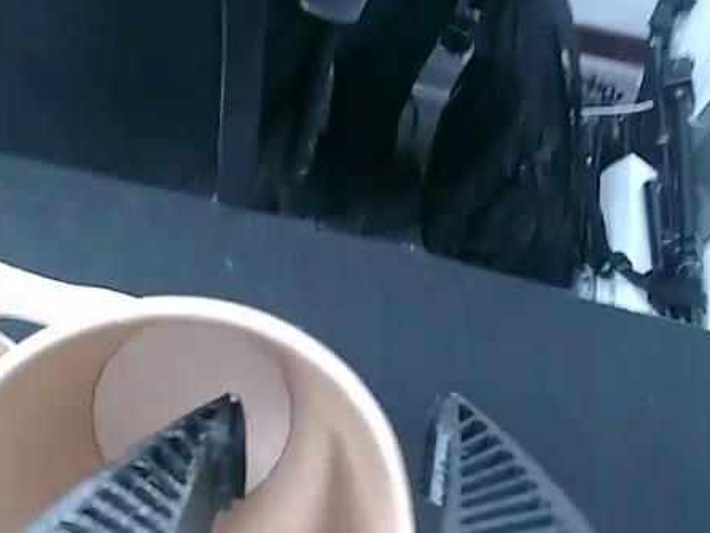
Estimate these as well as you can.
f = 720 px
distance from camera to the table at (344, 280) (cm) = 39
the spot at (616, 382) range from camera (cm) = 38
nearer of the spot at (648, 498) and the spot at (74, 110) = spot at (648, 498)
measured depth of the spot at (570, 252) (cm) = 85
